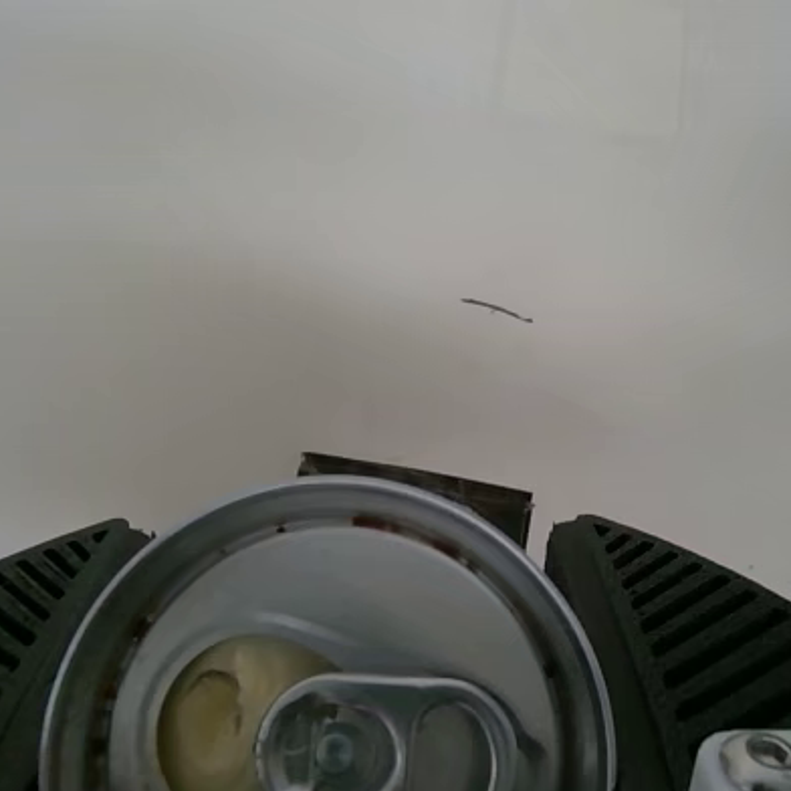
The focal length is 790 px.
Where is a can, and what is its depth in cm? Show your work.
Pixel: (329, 745)
Edge pixels: (45, 722), (610, 722)
Apparent size = 610 - 45 = 565 px
Real size ≈ 5.9 cm
Depth = focal length · real size / apparent size = 790 · 5.9 / 565 = 8.2 cm
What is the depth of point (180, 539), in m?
0.09
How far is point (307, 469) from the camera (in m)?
0.23
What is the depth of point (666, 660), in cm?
8.9
